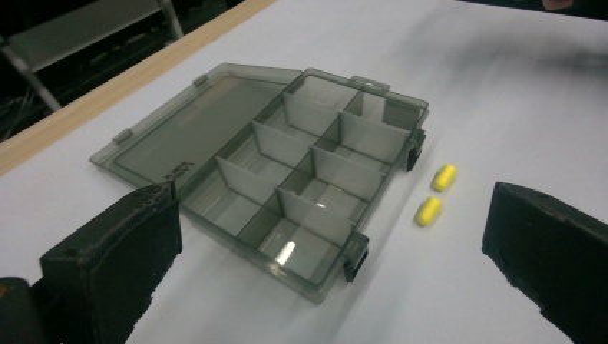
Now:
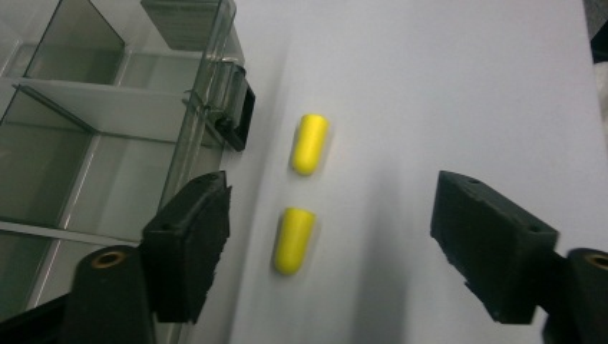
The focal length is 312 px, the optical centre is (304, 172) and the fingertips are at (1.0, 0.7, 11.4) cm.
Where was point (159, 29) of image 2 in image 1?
[384, 112]
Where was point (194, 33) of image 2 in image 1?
[399, 118]
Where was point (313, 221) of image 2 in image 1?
[440, 205]
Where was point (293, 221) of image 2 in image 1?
[431, 202]
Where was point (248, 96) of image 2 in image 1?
[421, 149]
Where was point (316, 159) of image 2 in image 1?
[446, 184]
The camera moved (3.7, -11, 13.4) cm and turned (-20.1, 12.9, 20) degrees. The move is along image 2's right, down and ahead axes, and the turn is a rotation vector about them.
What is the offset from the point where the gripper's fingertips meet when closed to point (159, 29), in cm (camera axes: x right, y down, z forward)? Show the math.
Match in image 1: (384, 112)
Lens distortion: small
Without the rotation = (384, 112) rotated by (20.1, -12.9, -20) degrees = (270, -26)
Disparity in x = 270 − 159 = 111 px
Pixels from centre = 270 − 304 = -34 px
Depth = (focal length × move right − pixels from centre × move ahead) ÷ disparity = (312 × 3.7 − (-34) × 13.4) ÷ 111 = (1154.4 − (-455.6)) ÷ 111 = 1610 ÷ 111 = 14.5 cm
Right of the camera = (x − centre x) × depth ÷ focal length = (159 − 304) × 14.5 ÷ 312 = -6.7 cm
Down from the camera = (y − centre y) × depth ÷ focal length = (29 − 172) × 14.5 ÷ 312 = -6.6 cm
From the fingertips = (right, down, depth) − fingertips = (-6.7, -6.6, 14.5) − (1.0, 0.7, 11.4) = (-7.7, -7.3, 3.1) cm
Between the fingers? no
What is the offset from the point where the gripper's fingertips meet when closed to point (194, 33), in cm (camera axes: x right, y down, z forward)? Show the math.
Match in image 1: (399, 118)
Lens distortion: small
Without the rotation = (399, 118) rotated by (20.1, -12.9, -20) degrees = (288, -23)
Disparity in x = 288 − 194 = 94 px
Pixels from centre = 288 − 304 = -16 px
Depth = (focal length × move right − pixels from centre × move ahead) ÷ disparity = (312 × 3.7 − (-16) × 13.4) ÷ 94 = (1154.4 − (-214.4)) ÷ 94 = 1368.8 ÷ 94 = 14.6 cm
Right of the camera = (x − centre x) × depth ÷ focal length = (194 − 304) × 14.6 ÷ 312 = -5.1 cm
Down from the camera = (y − centre y) × depth ÷ focal length = (33 − 172) × 14.6 ÷ 312 = -6.5 cm
From the fingertips = (right, down, depth) − fingertips = (-5.1, -6.5, 14.6) − (1.0, 0.7, 11.4) = (-6.1, -7.2, 3.2) cm
Between the fingers? no
